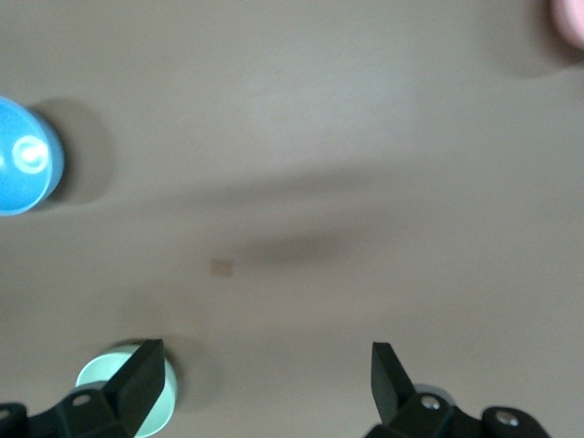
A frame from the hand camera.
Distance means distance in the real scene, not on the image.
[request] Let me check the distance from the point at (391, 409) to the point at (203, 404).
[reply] 19.7 in
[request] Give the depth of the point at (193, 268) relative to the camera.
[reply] 19.1 in
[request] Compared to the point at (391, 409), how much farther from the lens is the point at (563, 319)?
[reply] 14.2 in
